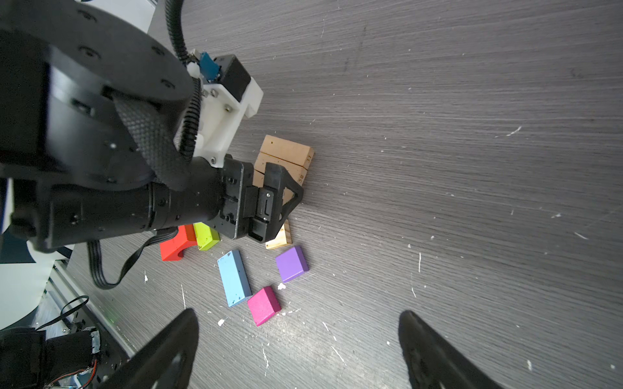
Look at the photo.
Prompt: A crop window is centered on the red block at [172, 247]. To re-center it on the purple cube at [290, 261], which way should it slide, left or right?
(1) left
(2) right
Response: (2)

Prompt: If a spotlight sweeping sideways lit the purple cube at [290, 261] first and then the red block at [172, 247], which way was it moving, left or right?
(1) right
(2) left
Response: (2)

